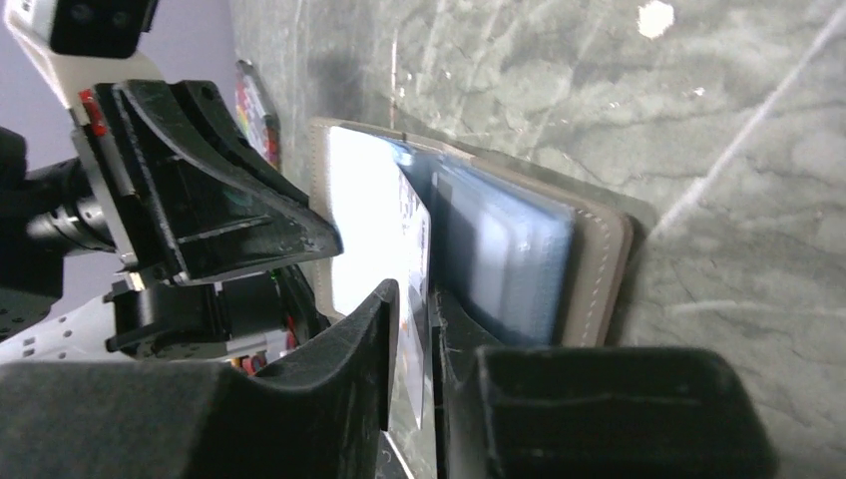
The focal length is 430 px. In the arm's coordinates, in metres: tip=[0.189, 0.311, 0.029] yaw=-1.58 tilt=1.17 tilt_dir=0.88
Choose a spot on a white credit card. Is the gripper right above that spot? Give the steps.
White credit card: at (412, 235)
Spot straight below the gripper: (414, 291)
Error right in the image: about 0.001 m
Error up in the image: about 0.020 m
Image right, in the arm's axes = (cos(yaw), sin(yaw)) = (cos(-1.58), sin(-1.58)) = (-0.009, -1.000)
Image up, in the arm's axes = (-sin(yaw), cos(yaw)) = (1.000, -0.009)
Move = error right * image right + error up * image up = 0.001 * (-0.009, -1.000) + 0.020 * (1.000, -0.009) = (0.020, -0.001) m
New position = tip + move = (0.189, 0.311) + (0.020, -0.001) = (0.209, 0.310) m
Distance to move = sqrt(0.020^2 + (-0.001)^2) = 0.02002 m
Lined up (within 0.02 m)? 0.02002 >= 0.02, so no
